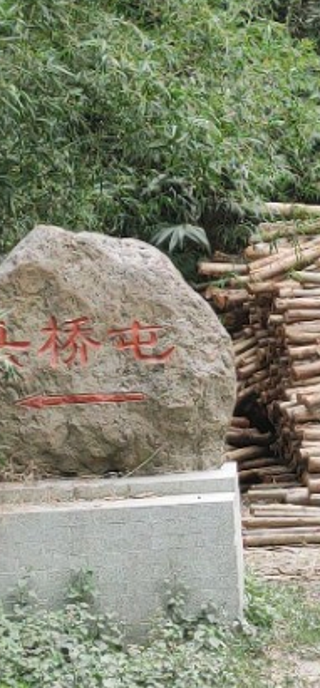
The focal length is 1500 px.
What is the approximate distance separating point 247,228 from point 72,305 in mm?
4824

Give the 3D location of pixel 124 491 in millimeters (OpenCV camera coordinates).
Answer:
(-160, 671, 6808)

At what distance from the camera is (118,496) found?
6.79 m

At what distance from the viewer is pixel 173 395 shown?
22.7 ft

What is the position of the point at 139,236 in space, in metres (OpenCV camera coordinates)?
(-0.16, -0.87, 12.19)

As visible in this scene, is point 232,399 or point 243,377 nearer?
point 232,399

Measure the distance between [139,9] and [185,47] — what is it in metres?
0.36

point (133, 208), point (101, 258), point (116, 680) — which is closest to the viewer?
point (116, 680)

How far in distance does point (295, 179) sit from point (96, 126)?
6.29ft

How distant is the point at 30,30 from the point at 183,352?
2.20m

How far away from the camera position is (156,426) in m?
6.97

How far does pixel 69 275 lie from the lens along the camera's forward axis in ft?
22.8

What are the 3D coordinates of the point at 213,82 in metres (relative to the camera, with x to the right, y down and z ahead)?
(0.31, -1.52, 8.76)

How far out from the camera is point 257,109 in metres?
9.26

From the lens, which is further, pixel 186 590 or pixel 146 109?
pixel 146 109

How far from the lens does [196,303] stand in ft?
23.2

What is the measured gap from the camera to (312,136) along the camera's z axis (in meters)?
10.2

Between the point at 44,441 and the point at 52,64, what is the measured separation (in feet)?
7.08

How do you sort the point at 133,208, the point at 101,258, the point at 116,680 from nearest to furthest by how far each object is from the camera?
the point at 116,680 → the point at 101,258 → the point at 133,208

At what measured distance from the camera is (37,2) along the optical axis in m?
8.00

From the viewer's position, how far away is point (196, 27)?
8.60m

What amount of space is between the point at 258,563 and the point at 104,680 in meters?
3.33

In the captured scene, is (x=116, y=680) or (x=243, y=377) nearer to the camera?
(x=116, y=680)
